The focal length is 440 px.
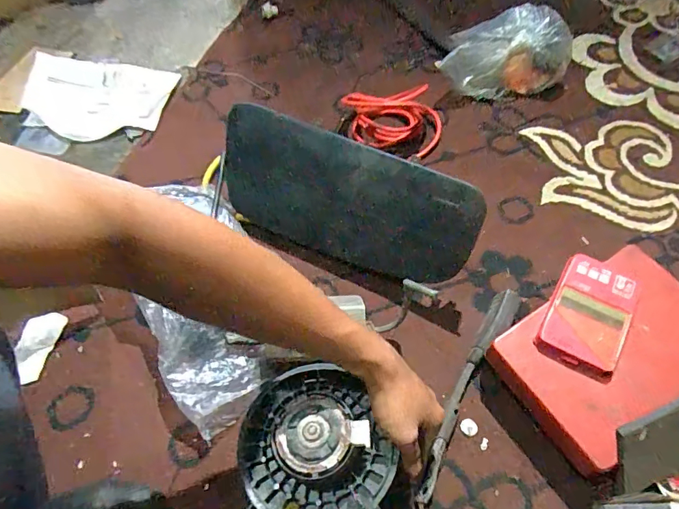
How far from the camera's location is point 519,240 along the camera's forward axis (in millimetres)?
655

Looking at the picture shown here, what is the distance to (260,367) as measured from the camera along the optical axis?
0.556 metres

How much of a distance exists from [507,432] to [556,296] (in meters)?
0.174

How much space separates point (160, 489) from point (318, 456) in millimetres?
237

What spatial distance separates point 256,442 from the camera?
0.429 m

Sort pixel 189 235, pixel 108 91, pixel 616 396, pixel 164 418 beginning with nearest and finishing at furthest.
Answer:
1. pixel 189 235
2. pixel 616 396
3. pixel 164 418
4. pixel 108 91

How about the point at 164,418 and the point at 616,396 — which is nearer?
the point at 616,396

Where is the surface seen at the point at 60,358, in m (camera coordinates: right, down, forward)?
(-0.362, 0.137, 0.595)

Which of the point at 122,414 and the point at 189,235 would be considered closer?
the point at 189,235

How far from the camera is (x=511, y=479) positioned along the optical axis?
477 millimetres

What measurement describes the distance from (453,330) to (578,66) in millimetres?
591

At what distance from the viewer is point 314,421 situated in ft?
1.293

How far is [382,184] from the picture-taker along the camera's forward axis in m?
0.555

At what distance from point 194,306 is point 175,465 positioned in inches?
11.52

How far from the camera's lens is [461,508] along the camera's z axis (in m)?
0.466

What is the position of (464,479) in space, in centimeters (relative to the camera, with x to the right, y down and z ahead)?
(14.4, 26.0, 48.2)

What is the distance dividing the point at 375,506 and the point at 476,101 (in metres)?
0.688

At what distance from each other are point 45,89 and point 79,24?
0.655 feet

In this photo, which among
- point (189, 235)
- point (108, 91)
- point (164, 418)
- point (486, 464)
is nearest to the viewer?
point (189, 235)

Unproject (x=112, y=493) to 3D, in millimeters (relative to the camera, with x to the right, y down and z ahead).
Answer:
(-252, 268, 492)

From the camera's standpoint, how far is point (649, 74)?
2.720 feet

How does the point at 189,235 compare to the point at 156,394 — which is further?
the point at 156,394

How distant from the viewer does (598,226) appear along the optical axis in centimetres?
65.9
